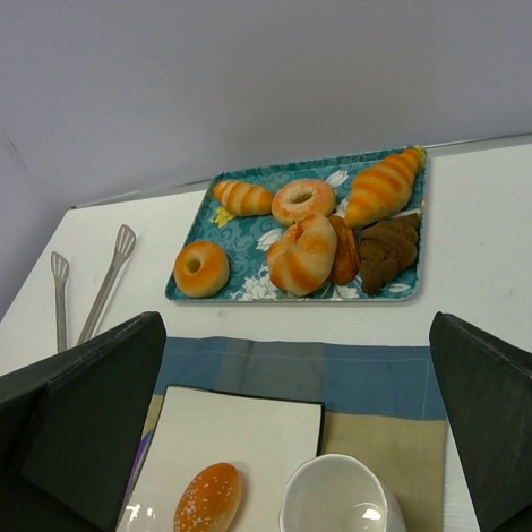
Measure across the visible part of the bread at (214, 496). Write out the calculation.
Physical size: about 5.8 cm
Endpoints: (181, 496), (241, 496)
Size in pixels = 241 - 181 = 60 px
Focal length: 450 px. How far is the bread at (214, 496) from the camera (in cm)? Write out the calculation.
Distance = focal length * physical size / size in pixels = 450 * 5.8 / 60 = 43.5 cm
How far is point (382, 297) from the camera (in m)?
0.536
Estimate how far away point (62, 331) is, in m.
0.725
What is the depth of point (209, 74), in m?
0.649
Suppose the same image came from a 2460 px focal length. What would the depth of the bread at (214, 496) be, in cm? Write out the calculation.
Distance = focal length * physical size / size in pixels = 2460 * 5.8 / 60 = 237.8 cm
